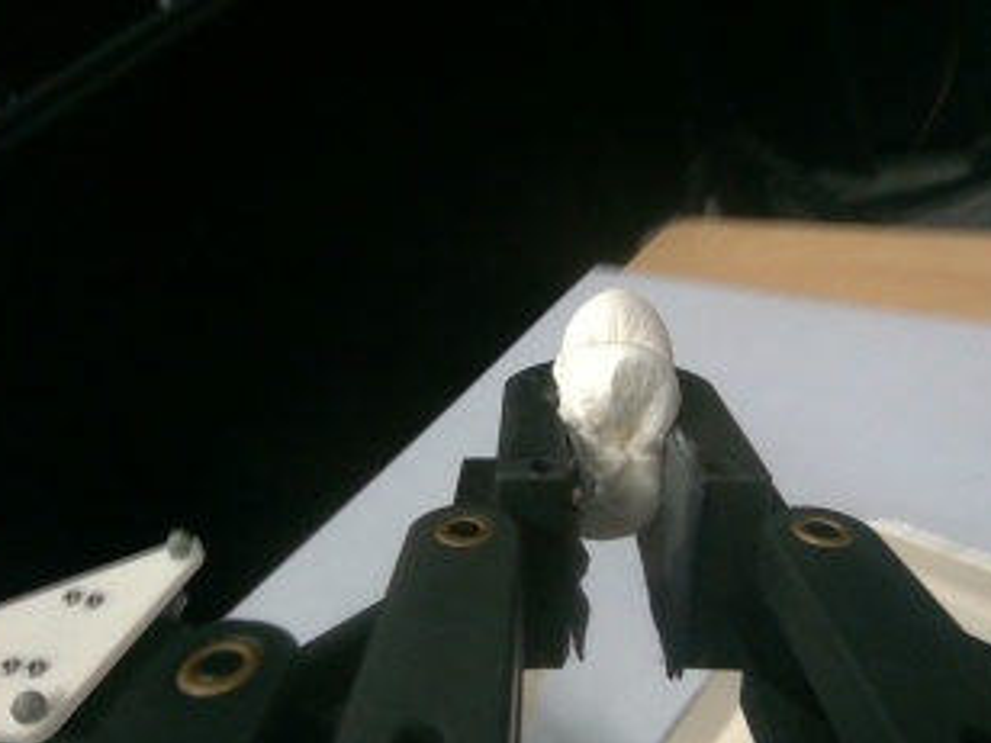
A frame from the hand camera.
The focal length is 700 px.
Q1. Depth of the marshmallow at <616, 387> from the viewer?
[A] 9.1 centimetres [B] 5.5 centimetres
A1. [A] 9.1 centimetres

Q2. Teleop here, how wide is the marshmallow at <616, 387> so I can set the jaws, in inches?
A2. 0.6 inches.

